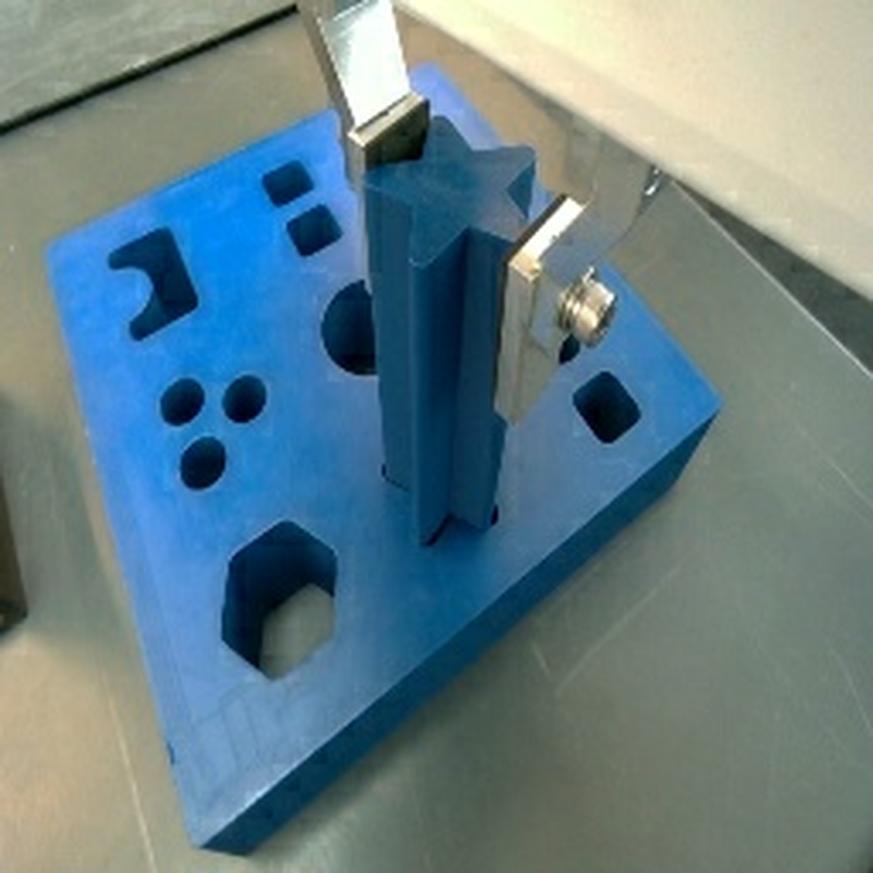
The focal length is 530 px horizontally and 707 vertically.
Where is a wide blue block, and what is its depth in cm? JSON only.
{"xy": [213, 325], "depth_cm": 24.1}
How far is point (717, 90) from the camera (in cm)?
7.0
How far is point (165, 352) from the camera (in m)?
0.235
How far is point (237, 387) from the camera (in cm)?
23.0
